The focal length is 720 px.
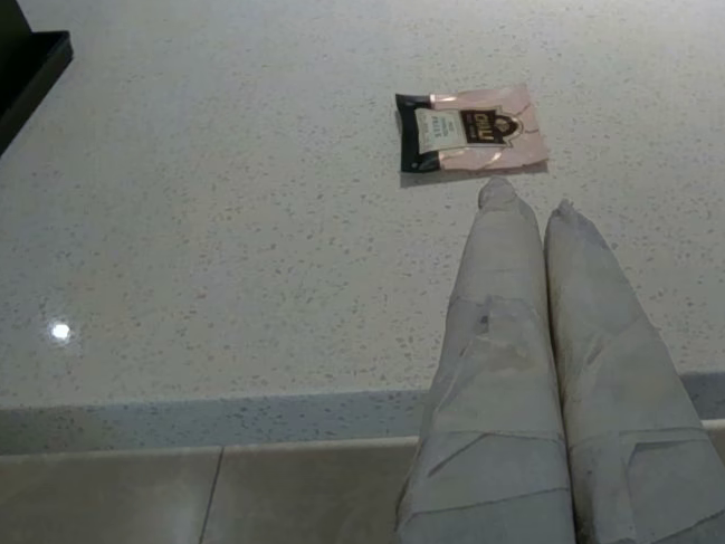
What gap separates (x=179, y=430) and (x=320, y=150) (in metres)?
0.201

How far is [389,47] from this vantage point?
558 millimetres

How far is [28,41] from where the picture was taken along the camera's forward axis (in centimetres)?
59.4

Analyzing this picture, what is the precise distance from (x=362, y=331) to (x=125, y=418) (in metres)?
0.115

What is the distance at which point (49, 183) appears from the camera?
0.485 metres

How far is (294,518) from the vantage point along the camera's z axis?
125.2 centimetres

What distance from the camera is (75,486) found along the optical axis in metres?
1.374

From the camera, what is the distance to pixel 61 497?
53.75 inches

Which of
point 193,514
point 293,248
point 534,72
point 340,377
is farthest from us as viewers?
point 193,514

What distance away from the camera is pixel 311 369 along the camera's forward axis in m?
0.340

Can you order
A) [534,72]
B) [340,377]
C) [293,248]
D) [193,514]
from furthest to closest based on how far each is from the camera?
1. [193,514]
2. [534,72]
3. [293,248]
4. [340,377]

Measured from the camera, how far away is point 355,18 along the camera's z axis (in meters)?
0.604

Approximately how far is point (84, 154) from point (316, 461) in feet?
3.024

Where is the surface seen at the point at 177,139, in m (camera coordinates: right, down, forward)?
(-0.119, -0.088, 0.503)

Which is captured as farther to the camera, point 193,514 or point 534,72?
point 193,514

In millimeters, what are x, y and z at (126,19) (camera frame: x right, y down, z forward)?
(-196, -215, 653)

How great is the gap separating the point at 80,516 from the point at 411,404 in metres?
1.177

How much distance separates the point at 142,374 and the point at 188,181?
151 mm

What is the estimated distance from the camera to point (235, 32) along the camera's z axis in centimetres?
60.8

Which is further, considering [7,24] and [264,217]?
[7,24]

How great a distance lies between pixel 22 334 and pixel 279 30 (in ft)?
1.074

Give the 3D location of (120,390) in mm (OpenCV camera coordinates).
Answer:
(-109, 55, 352)

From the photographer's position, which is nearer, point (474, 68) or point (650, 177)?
point (650, 177)
